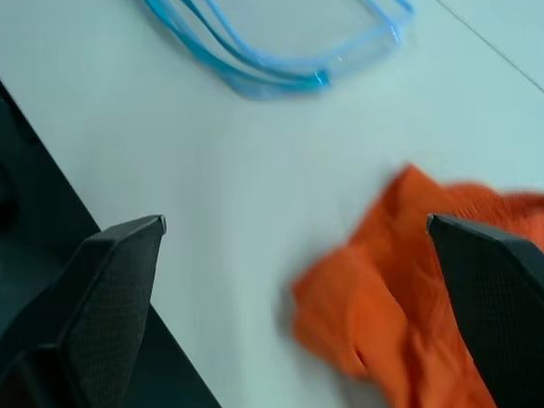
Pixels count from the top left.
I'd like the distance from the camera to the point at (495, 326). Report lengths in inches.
3.0

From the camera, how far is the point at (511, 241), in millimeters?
75

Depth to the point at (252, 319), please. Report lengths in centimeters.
20.1

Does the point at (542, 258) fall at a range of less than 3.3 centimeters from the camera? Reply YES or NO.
NO.

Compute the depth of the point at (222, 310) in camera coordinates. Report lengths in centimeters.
20.1

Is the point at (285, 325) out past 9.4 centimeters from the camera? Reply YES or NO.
YES.

